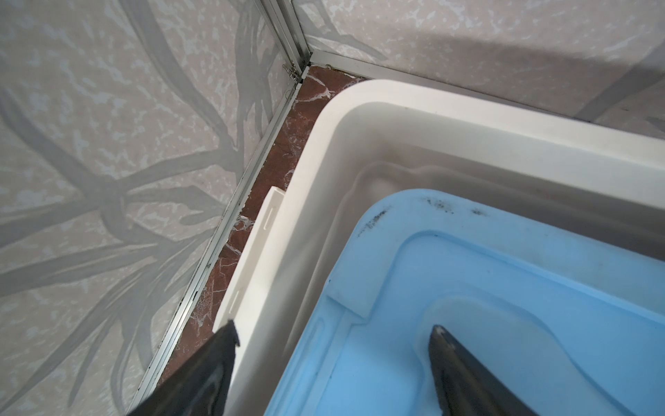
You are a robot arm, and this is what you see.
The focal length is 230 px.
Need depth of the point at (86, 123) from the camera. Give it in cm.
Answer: About 20.6 cm.
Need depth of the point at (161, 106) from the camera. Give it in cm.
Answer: About 25.3 cm.
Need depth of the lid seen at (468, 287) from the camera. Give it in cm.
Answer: About 10.0 cm.
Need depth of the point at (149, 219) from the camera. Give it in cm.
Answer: About 28.8 cm.
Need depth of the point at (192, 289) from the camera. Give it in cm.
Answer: About 38.1 cm.
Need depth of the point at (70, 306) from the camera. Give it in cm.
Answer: About 24.9 cm.
